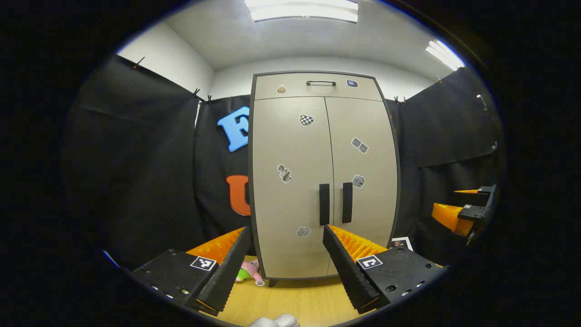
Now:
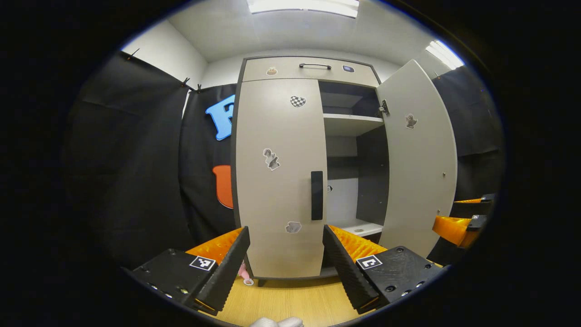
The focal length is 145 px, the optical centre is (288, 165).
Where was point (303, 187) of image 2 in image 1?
[313, 198]
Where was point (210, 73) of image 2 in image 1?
[218, 82]
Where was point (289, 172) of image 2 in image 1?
[300, 184]
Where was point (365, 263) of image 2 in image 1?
on the gripper
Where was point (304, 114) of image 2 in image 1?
[312, 132]
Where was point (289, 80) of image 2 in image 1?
[298, 98]
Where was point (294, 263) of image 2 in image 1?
[304, 265]
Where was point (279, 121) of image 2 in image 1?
[290, 139]
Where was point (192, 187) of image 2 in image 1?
[206, 196]
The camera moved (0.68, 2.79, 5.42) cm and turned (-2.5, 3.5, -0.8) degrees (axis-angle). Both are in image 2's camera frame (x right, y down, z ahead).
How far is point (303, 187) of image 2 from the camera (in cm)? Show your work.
Same point in image 1: (313, 198)
Lens distortion: too large to triangulate
Estimated depth: about 40.2 cm
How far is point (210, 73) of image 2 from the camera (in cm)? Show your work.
Same point in image 1: (218, 82)
Lens distortion: too large to triangulate
Estimated depth: about 108.3 cm
